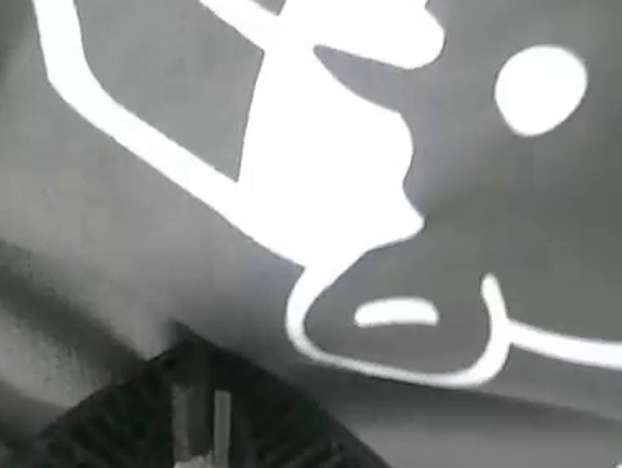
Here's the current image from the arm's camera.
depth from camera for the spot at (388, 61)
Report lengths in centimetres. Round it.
The spot at (388, 61) is at a depth of 9 centimetres.
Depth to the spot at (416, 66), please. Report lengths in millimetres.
From where the picture was taken, the spot at (416, 66) is about 93 millimetres away.
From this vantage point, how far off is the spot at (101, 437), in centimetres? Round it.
In camera coordinates, the spot at (101, 437) has a depth of 10 centimetres.
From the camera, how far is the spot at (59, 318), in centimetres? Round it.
The estimated depth of the spot at (59, 318) from the camera is 12 centimetres.
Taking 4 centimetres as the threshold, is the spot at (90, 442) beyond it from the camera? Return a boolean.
true
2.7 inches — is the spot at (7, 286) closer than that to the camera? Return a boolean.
false
